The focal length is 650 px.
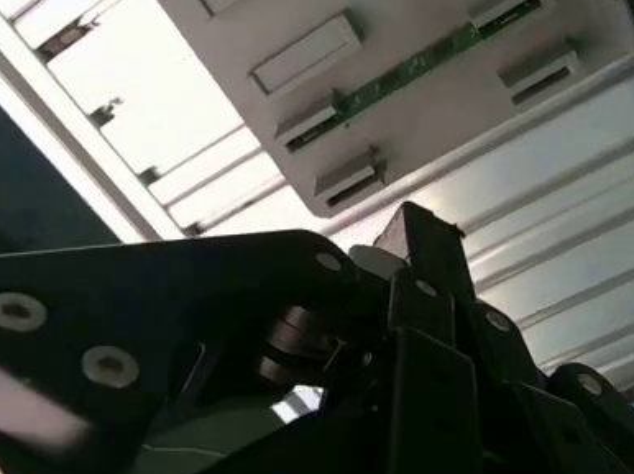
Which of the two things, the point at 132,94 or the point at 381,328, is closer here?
the point at 381,328

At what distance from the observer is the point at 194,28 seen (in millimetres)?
328

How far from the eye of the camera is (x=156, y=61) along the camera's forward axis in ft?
1.137

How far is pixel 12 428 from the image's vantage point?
7.3 cm

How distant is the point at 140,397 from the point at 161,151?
0.310 meters

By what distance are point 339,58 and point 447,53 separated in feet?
0.171

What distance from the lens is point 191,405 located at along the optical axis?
0.100 m

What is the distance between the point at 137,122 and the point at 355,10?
0.132 meters

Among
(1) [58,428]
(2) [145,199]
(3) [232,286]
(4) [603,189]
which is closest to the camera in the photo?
(1) [58,428]

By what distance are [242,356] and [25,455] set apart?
0.041m

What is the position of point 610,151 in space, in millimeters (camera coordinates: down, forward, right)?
(-47, 345, 160)

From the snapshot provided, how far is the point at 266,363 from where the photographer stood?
11.2 centimetres

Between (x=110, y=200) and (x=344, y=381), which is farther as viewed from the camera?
(x=110, y=200)

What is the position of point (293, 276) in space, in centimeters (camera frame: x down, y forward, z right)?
(0.7, 11.0, -0.4)

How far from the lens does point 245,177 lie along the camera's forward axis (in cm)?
37.4

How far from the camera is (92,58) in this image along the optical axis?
0.349 meters

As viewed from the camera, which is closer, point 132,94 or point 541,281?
point 132,94

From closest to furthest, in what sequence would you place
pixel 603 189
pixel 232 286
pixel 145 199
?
pixel 232 286
pixel 603 189
pixel 145 199

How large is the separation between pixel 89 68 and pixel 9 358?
308 mm

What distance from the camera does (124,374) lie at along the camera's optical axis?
0.252 ft

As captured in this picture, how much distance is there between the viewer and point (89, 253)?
0.094m

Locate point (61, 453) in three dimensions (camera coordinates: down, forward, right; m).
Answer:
(0.024, 0.072, -0.028)

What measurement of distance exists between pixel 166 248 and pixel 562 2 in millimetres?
272
